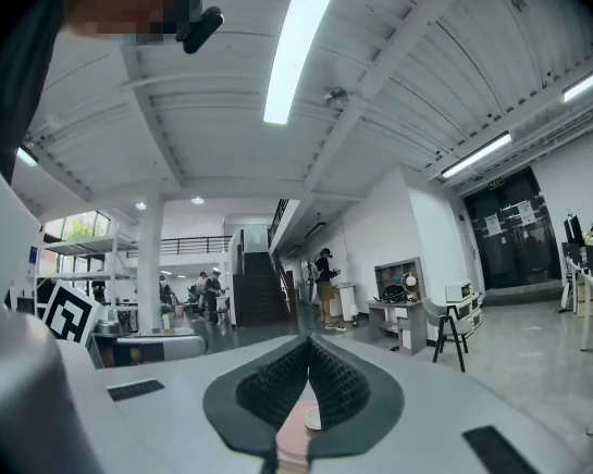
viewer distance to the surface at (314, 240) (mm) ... 6018
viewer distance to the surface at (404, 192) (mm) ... 2451
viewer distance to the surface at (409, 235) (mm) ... 2324
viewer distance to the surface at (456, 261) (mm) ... 2289
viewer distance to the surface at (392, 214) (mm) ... 2709
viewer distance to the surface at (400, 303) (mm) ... 2002
